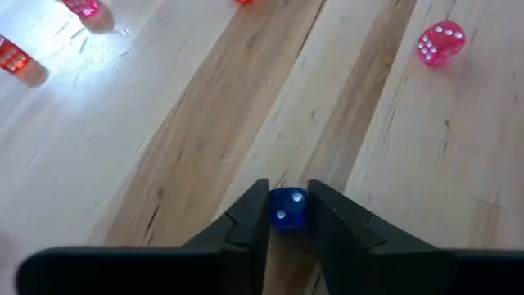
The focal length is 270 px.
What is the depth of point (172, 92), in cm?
11.7
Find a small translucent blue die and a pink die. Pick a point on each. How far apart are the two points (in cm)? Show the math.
Small translucent blue die: pixel (287, 208), depth ≈ 8.8 cm
Pink die: pixel (440, 43), depth ≈ 10.9 cm
Gap across the image ≈ 9.1 cm
Depth gap = 10.9 - 8.8 = 2.1 cm
Total distance = sqrt(gap across the image^2 + depth gap^2) = sqrt(9.1^2 + 2.1^2) = 9.3 cm
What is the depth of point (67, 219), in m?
0.103
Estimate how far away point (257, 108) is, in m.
0.108
